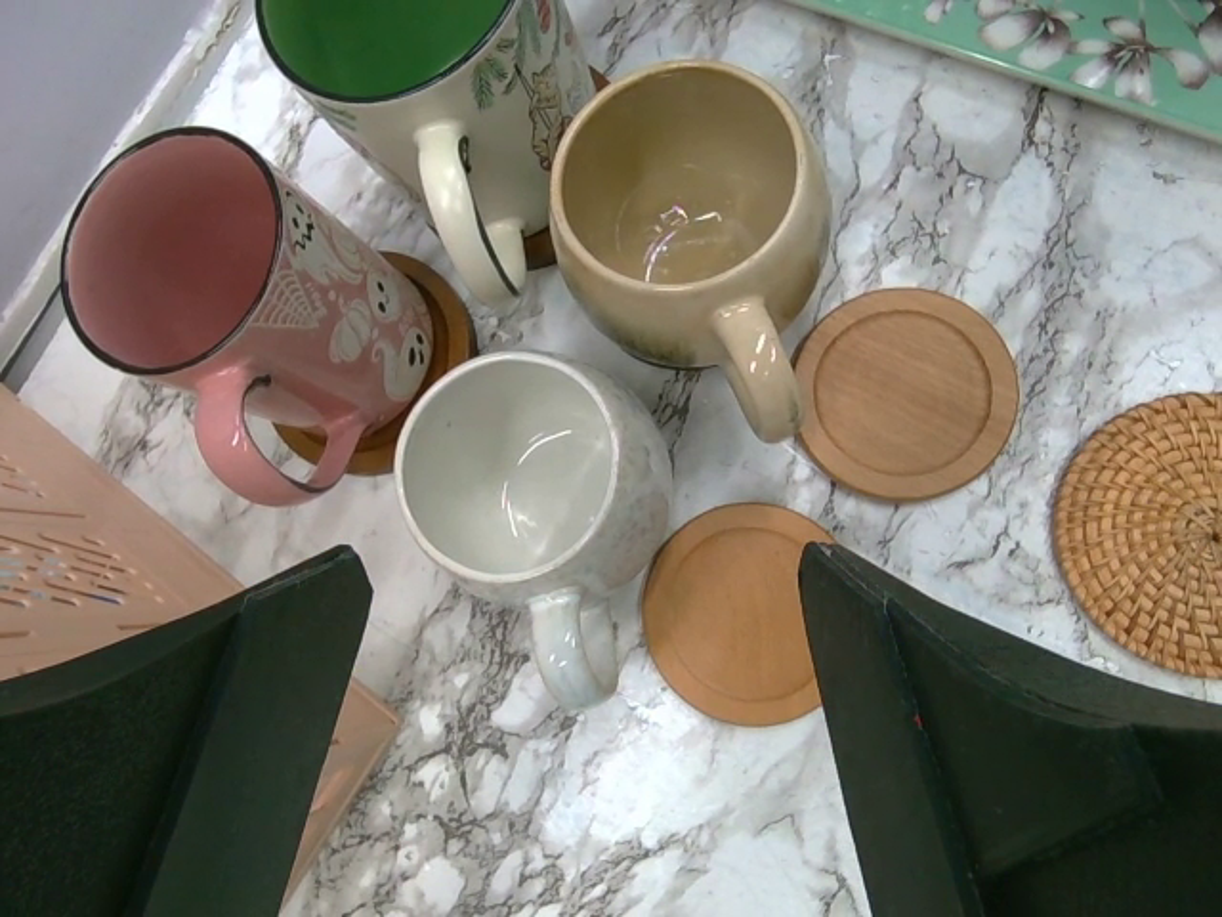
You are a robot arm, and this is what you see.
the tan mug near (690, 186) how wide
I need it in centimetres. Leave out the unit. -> 9.4
